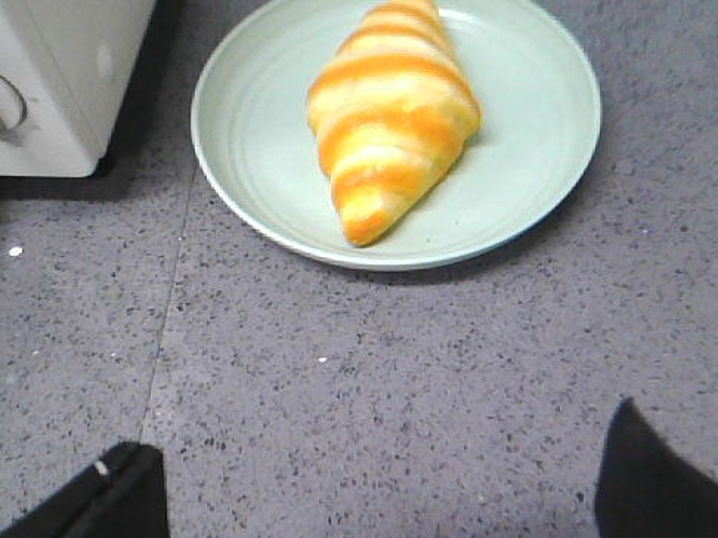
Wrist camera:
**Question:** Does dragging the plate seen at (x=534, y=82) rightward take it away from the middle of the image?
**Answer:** yes

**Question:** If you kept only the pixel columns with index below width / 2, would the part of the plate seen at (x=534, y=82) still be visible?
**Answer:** no

